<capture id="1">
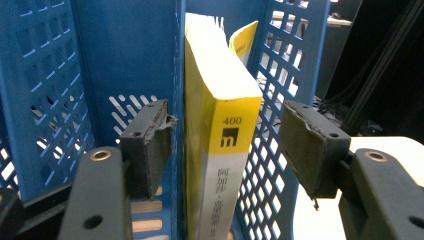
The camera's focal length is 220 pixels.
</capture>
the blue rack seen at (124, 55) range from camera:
20 centimeters.
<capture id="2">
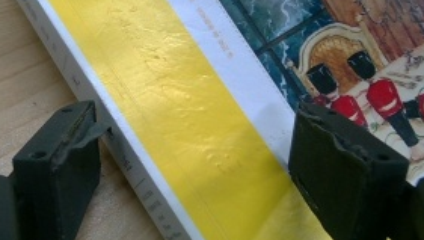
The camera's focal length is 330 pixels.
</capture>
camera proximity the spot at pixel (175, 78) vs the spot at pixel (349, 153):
The spot at pixel (349, 153).
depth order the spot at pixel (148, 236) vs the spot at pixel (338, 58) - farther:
The spot at pixel (338, 58).
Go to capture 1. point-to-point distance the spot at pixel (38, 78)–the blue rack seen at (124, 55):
9 centimeters.
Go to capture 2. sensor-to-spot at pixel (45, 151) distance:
6 centimeters.
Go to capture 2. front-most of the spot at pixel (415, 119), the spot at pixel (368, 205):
The spot at pixel (368, 205).
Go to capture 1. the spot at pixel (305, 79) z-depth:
14 centimeters.
